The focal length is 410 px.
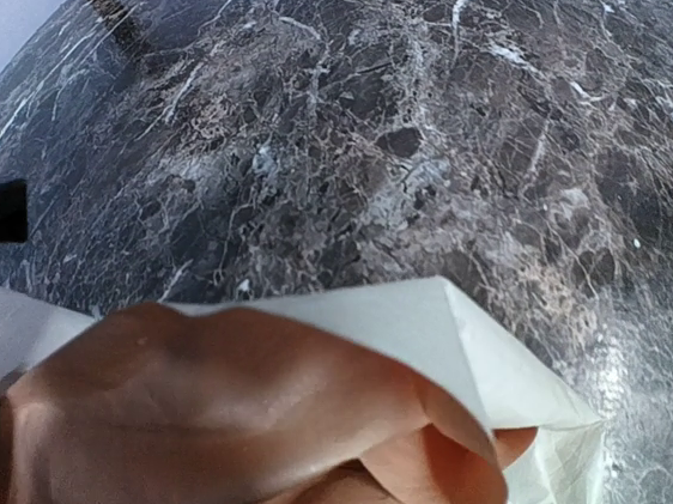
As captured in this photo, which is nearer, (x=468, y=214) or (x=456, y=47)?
(x=468, y=214)

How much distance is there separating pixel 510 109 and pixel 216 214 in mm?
126

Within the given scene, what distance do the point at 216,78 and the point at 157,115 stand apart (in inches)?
1.45

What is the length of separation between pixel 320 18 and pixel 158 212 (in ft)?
0.464

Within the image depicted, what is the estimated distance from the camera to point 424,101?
0.529 ft

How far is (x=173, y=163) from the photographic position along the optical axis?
174mm

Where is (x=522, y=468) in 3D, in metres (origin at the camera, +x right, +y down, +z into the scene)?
(0.051, 0.058, 0.092)

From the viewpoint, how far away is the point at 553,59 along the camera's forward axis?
16.1 cm

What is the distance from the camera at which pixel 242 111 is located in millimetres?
180

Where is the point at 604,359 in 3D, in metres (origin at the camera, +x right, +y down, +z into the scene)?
(0.080, 0.031, 0.102)

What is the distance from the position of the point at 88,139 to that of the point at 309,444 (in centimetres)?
21.7

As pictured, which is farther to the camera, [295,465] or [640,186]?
[640,186]

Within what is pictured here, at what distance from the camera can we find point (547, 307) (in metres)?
0.113

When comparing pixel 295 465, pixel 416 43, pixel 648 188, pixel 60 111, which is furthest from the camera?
pixel 60 111

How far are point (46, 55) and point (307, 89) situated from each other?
12.57 inches

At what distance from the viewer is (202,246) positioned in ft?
0.488

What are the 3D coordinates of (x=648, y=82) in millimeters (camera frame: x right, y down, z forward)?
(150, -82, 146)

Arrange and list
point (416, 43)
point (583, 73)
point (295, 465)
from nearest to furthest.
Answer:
point (295, 465), point (583, 73), point (416, 43)

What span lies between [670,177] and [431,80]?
0.358 feet

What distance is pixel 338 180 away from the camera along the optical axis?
0.150 metres

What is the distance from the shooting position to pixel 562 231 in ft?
0.405

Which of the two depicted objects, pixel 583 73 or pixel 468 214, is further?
pixel 583 73

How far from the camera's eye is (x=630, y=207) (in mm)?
122
